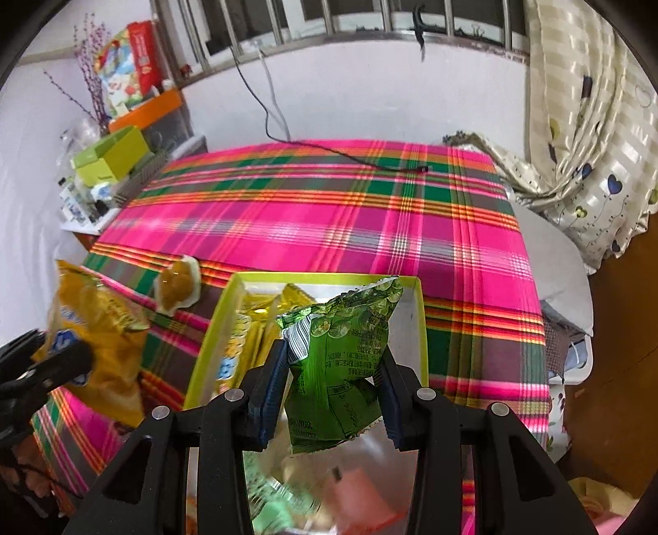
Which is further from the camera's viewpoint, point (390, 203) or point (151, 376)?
point (390, 203)

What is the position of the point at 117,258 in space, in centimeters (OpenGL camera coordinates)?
(-36.5, 3.7, -32.5)

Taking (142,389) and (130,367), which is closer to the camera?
(130,367)

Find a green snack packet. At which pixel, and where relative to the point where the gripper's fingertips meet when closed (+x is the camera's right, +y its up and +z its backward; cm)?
(349, 350), offset (0.7, 1.0, 3.8)

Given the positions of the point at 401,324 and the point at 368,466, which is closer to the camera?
the point at 368,466

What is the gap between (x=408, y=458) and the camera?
0.130 meters

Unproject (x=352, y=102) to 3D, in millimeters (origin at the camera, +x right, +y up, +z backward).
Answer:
(61, 448, -525)

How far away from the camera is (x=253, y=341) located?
6.97 inches

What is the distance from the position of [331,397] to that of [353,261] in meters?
0.165

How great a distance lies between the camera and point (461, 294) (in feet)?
0.659

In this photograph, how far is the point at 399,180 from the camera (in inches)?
12.46

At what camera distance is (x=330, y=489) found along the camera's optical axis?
0.096 m

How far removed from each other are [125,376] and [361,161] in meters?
0.394

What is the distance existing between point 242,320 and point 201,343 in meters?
0.062

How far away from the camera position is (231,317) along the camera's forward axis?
191mm

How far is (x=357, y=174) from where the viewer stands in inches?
13.33

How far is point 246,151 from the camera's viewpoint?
1.546 ft

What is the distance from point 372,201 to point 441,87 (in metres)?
0.422
